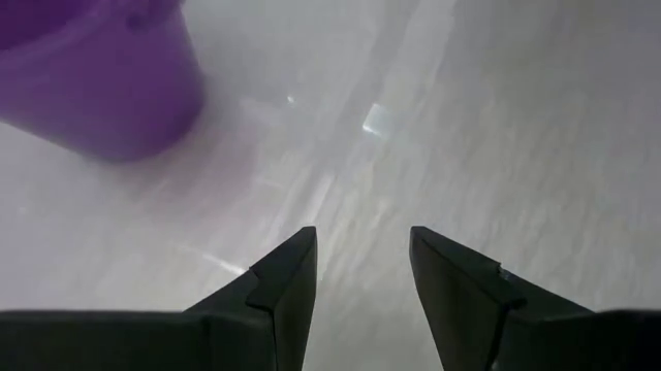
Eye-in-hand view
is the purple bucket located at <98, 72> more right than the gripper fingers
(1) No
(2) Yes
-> (1) No
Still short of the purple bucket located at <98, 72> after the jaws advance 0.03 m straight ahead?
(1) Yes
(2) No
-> (1) Yes
